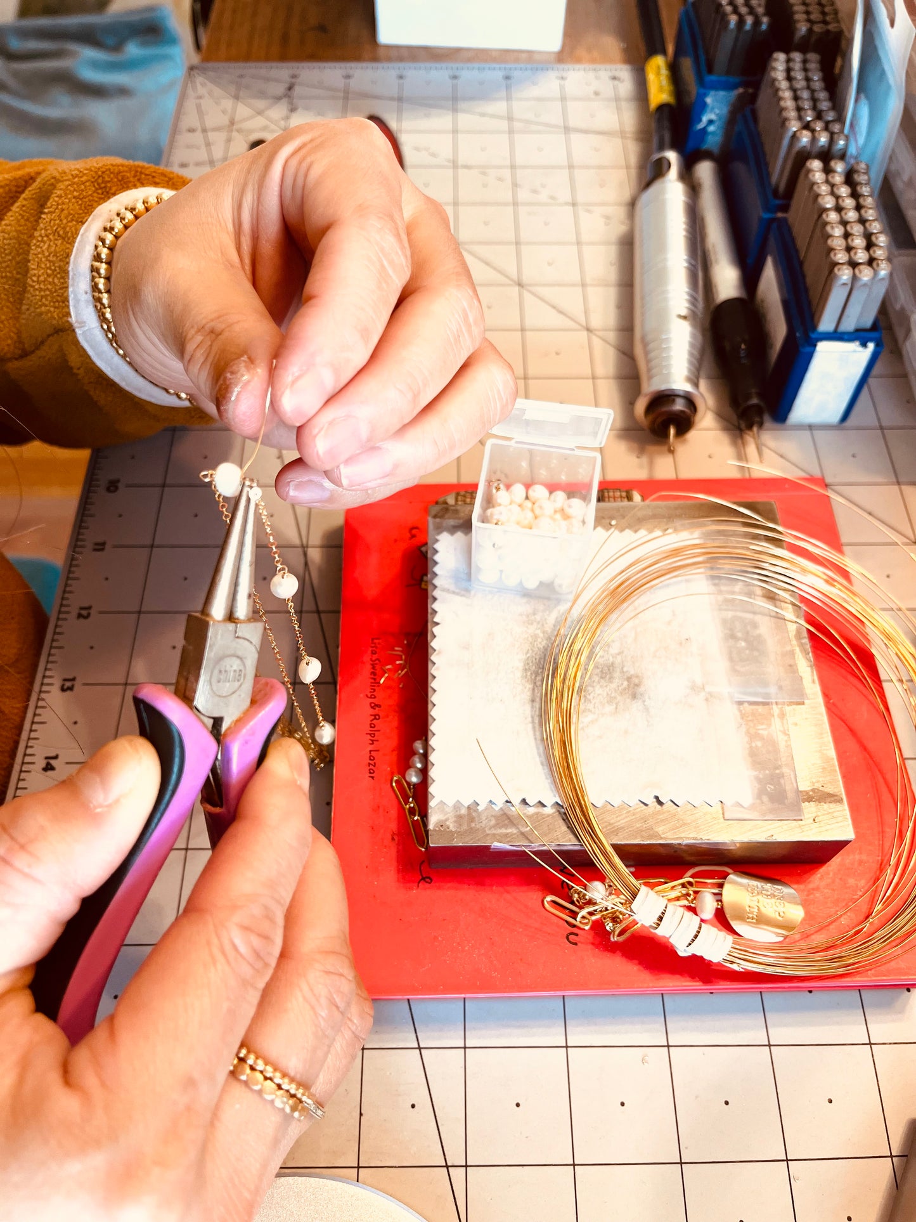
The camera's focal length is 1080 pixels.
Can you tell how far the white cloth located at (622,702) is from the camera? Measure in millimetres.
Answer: About 309 mm.
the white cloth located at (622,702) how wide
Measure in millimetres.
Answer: Roughly 90 mm.
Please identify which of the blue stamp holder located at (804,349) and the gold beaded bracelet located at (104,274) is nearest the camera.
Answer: the gold beaded bracelet
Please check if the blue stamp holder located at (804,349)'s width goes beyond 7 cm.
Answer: No.
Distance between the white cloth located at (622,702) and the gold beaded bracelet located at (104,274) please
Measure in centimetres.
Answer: Close to 18.5 cm.
